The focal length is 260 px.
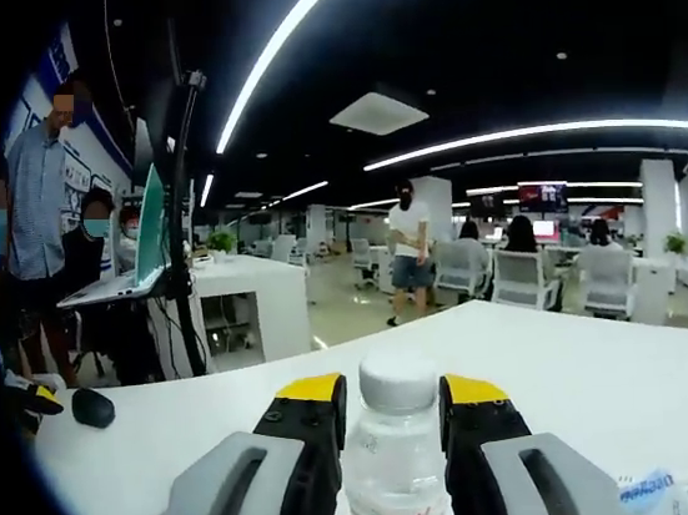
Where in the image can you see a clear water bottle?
(395, 473)

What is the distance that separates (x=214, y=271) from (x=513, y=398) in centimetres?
202.8

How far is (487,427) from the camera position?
0.198ft

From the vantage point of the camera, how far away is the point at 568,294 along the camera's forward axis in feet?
7.197

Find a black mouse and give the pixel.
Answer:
(93, 407)

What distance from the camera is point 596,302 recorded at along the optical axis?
4.916 feet

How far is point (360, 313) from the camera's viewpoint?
3.398 m

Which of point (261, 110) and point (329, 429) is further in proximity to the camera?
point (261, 110)

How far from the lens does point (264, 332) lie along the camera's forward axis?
1836 mm

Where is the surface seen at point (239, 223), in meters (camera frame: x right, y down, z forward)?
(-2.272, -0.709, 5.344)

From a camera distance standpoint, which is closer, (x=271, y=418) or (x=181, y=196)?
(x=271, y=418)

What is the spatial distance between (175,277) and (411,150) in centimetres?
443.4

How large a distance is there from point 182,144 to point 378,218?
16.263ft

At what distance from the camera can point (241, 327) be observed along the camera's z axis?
8.102 feet

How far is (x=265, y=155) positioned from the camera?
4.622 metres

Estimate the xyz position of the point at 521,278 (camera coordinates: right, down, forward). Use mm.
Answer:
(1504, 185, 1894)

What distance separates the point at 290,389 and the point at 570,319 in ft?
2.493

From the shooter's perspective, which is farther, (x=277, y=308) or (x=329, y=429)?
(x=277, y=308)

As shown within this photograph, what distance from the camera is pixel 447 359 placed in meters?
0.440
